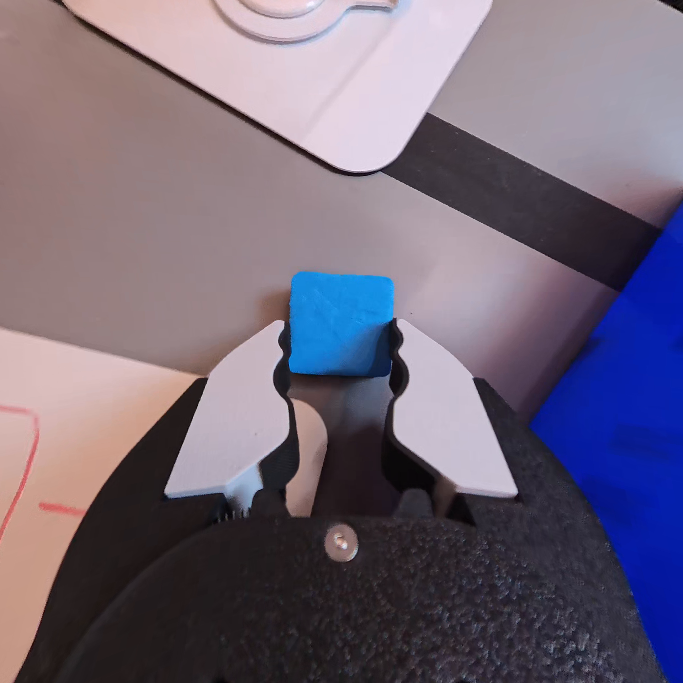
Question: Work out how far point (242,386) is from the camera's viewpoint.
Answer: 8.8 cm

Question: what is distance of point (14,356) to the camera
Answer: 15.0 cm

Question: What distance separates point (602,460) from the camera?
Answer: 10.2 cm

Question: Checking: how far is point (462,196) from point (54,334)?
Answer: 24.0 cm

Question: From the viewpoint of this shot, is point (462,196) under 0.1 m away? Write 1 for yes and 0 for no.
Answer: 0

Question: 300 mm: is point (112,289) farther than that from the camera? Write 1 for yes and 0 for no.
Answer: 0

